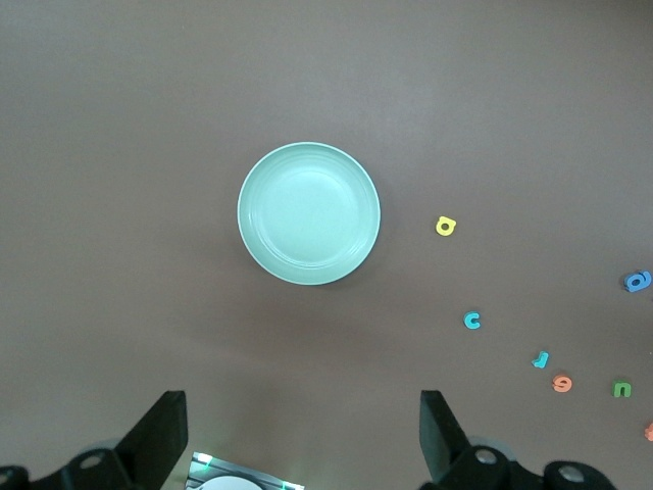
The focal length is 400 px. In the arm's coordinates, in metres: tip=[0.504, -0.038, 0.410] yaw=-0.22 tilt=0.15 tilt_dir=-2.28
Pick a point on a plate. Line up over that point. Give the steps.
Plate: pixel (309, 209)
Where the gripper would land: (343, 228)
Error right in the picture ≈ -0.047 m
Error up in the picture ≈ 0.027 m
Picture right, in the arm's axes = (cos(yaw), sin(yaw)) = (cos(-0.22), sin(-0.22)) = (0.976, -0.218)
Picture up, in the arm's axes = (-sin(yaw), cos(yaw)) = (0.218, 0.976)
Move = error right × picture right + error up × picture up = -0.047 × (0.976, -0.218) + 0.027 × (0.218, 0.976) = (-0.040, 0.037) m
New position = tip + move = (0.504, -0.038) + (-0.040, 0.037) = (0.464, -0.001) m
Distance to move = √((-0.040)² + 0.037²) = 0.054 m
Lined up before moving (within 0.02 m)? 0.054 ≥ 0.02, so no
